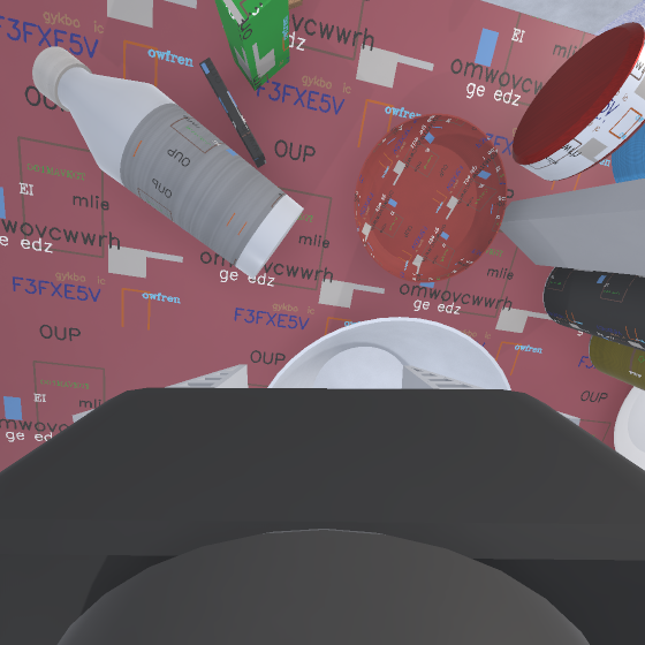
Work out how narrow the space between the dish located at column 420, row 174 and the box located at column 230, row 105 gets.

0.070 m

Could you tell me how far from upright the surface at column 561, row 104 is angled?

0 degrees

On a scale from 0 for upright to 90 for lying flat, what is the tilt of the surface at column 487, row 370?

22 degrees

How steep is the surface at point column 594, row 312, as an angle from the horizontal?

90 degrees

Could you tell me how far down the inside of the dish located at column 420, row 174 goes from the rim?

0.016 m

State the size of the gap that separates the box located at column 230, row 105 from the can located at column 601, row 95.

0.190 m

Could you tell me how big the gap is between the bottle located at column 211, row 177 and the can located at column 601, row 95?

0.166 m

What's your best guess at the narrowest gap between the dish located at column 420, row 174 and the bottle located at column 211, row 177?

0.040 m

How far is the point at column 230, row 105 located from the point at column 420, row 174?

0.150 m

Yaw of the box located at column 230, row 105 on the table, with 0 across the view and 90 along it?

60 degrees

